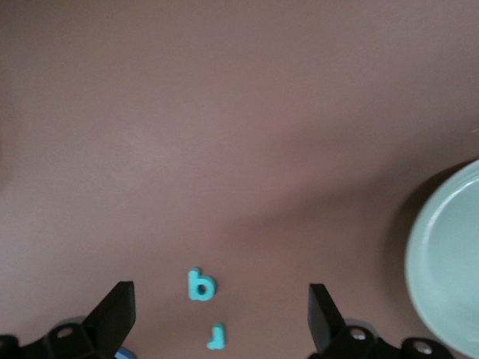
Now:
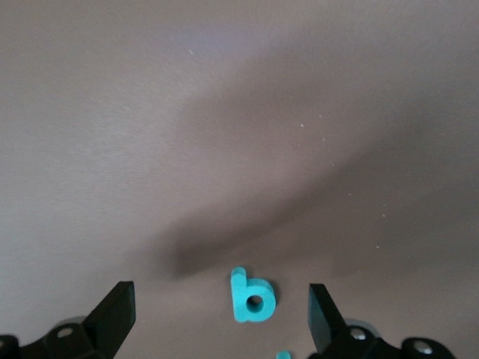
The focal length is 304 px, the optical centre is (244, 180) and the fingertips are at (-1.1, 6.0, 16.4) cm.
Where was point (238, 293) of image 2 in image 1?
[192, 282]
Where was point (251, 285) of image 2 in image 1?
[200, 278]
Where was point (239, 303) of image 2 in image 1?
[192, 289]
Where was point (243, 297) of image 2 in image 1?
[195, 285]
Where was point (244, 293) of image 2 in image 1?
[195, 282]
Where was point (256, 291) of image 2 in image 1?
[203, 282]
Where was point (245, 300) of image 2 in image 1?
[196, 287]
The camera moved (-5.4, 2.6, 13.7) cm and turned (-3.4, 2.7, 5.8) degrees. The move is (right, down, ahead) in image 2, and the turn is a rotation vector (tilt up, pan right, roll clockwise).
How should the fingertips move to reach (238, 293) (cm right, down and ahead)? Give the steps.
Match in image 1: (192, 282)
Lens distortion: small
Corrected for the turn = (192, 282) rotated by (3.4, -2.7, -5.8) degrees = (188, 268)
Shift in x = 188 - 238 = -50 px
Pixels from centre = 188 - 244 = -56 px
Depth = (focal length * move right - pixels from centre * move ahead) / shift = (304 * (-5.4) - (-56) * 13.7) / (-50) = (-1641.6 - (-767.2)) / (-50) = -874.4 / (-50) = 17.5 cm
Right of the camera = (x - centre x) * depth / focal length = (238 - 244) * 17.5 / 304 = -0.3 cm
Down from the camera = (y - centre y) * depth / focal length = (293 - 180) * 17.5 / 304 = 6.5 cm
From the fingertips = (right, down, depth) - fingertips = (-0.3, 6.5, 17.5) - (-1.1, 6.0, 16.4) = (0.8, 0.5, 1.1) cm
Between the fingers? maybe
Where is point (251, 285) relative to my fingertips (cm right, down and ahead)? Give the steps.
Match in image 1: (200, 278)
Lens distortion: small
Corrected for the turn = (200, 278) rotated by (3.4, -2.7, -5.8) degrees = (195, 264)
Shift in x = 195 - 251 = -56 px
Pixels from centre = 195 - 244 = -49 px
Depth = (focal length * move right - pixels from centre * move ahead) / shift = (304 * (-5.4) - (-49) * 13.7) / (-56) = (-1641.6 - (-671.3)) / (-56) = -970.3 / (-56) = 17.3 cm
Right of the camera = (x - centre x) * depth / focal length = (251 - 244) * 17.3 / 304 = 0.4 cm
Down from the camera = (y - centre y) * depth / focal length = (285 - 180) * 17.3 / 304 = 6.0 cm
From the fingertips = (right, down, depth) - fingertips = (0.4, 6.0, 17.3) - (-1.1, 6.0, 16.4) = (1.5, 0.0, 0.9) cm
Between the fingers? maybe
